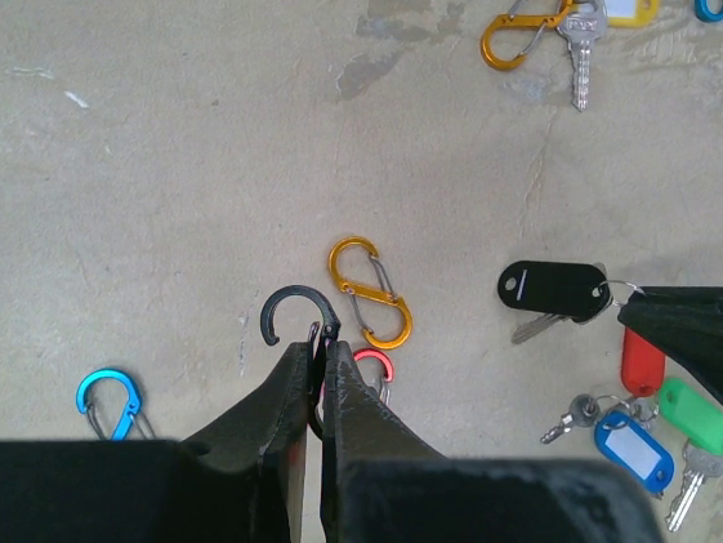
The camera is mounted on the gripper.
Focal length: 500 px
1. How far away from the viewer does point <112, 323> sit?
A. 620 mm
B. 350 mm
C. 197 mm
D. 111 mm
C
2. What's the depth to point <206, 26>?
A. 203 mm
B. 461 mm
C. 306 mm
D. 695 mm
A
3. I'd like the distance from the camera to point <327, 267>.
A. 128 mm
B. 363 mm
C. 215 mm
C
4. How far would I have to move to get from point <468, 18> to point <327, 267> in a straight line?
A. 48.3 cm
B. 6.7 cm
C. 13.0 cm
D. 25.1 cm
C
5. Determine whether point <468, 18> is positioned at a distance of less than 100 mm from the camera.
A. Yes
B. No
B
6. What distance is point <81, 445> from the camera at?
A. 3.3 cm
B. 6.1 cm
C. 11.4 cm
A
